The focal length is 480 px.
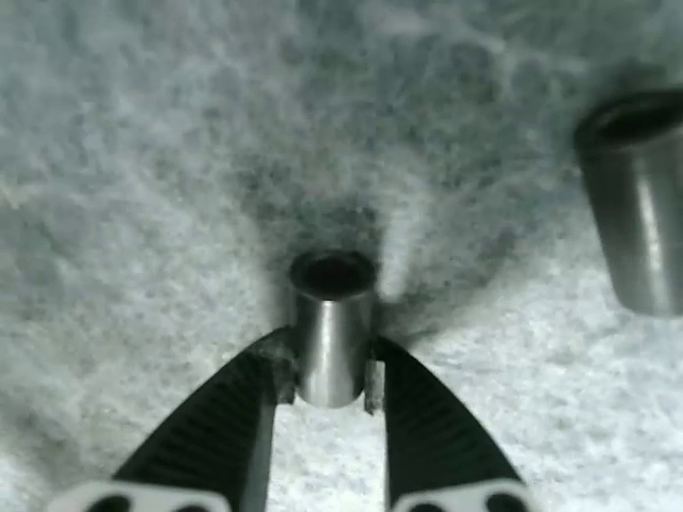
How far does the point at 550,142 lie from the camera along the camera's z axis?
80mm

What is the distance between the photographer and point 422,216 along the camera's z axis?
9.1cm

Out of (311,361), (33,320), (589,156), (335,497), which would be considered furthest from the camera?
(335,497)

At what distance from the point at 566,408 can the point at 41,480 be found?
0.194 metres

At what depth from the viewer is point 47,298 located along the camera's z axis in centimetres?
12.3

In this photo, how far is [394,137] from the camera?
3.26 inches

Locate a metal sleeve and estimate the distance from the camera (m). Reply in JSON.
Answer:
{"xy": [333, 321], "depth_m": 0.096}

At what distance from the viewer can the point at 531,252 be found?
3.63 inches

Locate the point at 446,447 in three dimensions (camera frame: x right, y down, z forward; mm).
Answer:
(17, 35, 88)

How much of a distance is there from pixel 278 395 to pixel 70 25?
0.082m

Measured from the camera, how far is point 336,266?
0.099 meters

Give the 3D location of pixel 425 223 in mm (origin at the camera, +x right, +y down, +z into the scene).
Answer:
(14, -6, 92)

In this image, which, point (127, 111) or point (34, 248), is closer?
point (127, 111)

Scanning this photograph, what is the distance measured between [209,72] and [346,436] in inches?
4.00

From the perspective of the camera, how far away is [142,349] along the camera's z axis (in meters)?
0.128

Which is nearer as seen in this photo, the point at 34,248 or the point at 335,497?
the point at 34,248

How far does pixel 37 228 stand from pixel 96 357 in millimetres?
42

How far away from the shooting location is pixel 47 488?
0.189 meters
